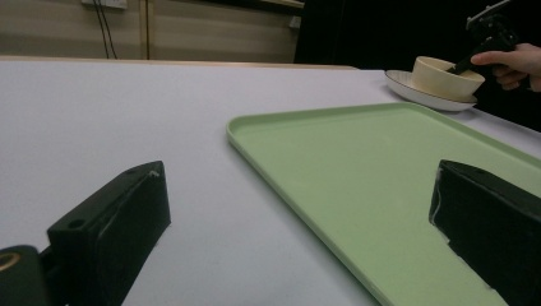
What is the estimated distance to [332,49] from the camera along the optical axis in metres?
1.285

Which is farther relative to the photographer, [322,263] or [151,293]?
[322,263]

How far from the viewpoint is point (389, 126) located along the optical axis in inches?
15.20

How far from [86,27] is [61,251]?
157.2cm

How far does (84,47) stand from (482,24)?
59.85 inches

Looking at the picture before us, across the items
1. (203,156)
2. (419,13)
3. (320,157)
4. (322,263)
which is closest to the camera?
(322,263)

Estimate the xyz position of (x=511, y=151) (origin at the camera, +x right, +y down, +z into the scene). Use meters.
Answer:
(0.334, -0.003, 0.381)

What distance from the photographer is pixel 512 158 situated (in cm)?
37.6

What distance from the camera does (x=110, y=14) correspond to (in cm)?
128.8

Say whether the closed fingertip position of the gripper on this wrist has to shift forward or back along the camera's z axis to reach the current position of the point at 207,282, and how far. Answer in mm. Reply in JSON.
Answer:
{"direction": "forward", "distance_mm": 35}

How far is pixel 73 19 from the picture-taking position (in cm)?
122.6

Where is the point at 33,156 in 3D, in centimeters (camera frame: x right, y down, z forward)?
(-17.6, 0.2, 20.4)

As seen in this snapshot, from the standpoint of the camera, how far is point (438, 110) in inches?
19.77

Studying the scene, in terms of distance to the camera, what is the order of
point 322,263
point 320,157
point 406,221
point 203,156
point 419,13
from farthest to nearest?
point 419,13
point 320,157
point 203,156
point 406,221
point 322,263

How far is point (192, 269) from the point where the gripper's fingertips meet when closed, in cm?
8.7

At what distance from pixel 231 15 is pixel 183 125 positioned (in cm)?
151.7

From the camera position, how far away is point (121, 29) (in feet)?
4.402

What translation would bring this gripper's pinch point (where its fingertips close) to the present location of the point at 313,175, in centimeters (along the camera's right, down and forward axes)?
(2.9, 1.2, 13.6)

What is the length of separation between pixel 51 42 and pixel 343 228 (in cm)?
155.4

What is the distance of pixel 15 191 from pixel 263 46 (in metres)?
1.776

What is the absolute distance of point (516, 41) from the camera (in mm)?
476

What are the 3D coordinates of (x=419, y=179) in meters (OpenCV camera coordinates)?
(0.151, 0.026, 0.281)

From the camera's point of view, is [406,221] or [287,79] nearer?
[406,221]

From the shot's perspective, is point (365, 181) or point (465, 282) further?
point (365, 181)

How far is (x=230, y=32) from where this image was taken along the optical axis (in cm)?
163.7

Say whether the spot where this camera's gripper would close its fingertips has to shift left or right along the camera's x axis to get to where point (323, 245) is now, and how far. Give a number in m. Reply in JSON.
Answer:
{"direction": "right", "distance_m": 0.026}

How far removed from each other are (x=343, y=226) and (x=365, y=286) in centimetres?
5.2
